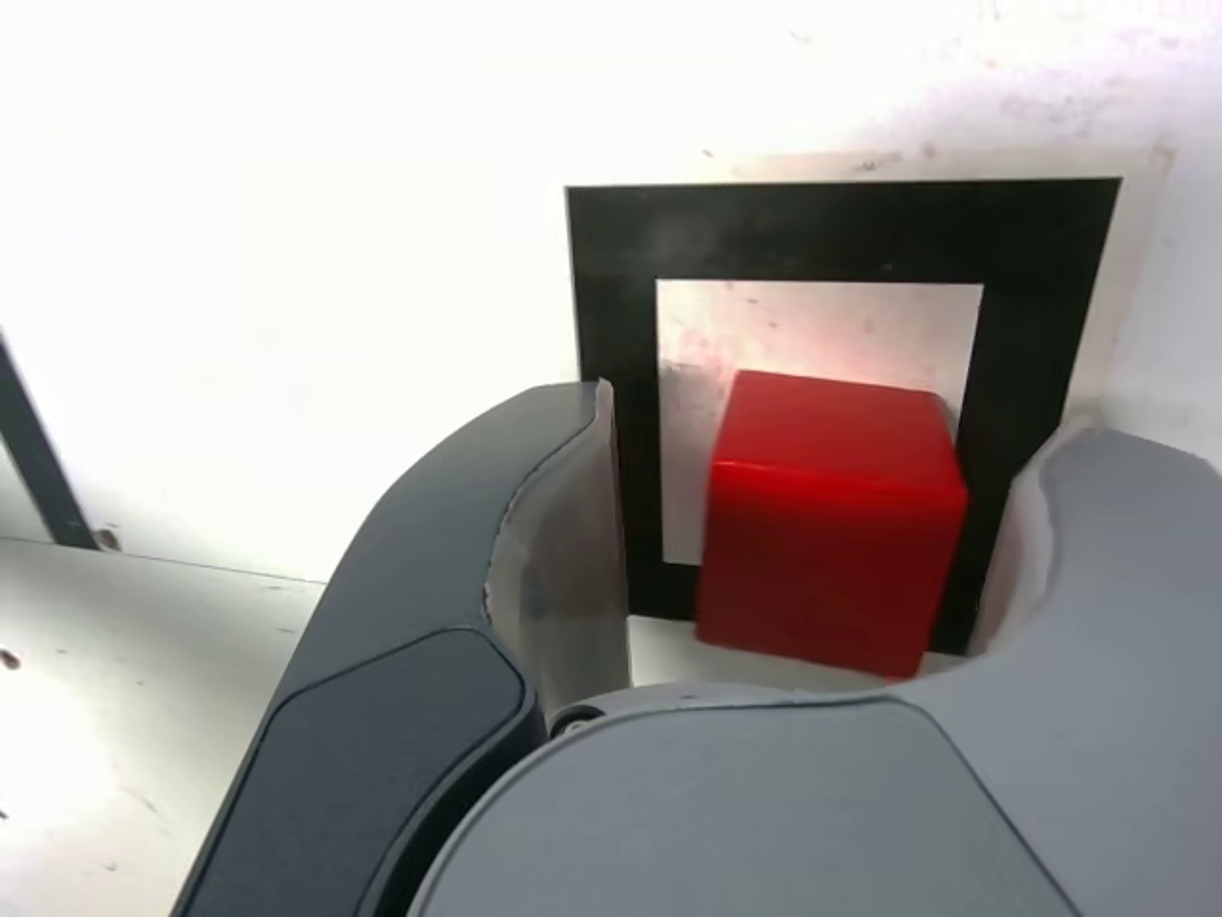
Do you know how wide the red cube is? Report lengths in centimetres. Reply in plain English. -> Best guess: 4.0 cm.
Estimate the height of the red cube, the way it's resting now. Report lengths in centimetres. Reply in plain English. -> It's 4.1 cm tall.
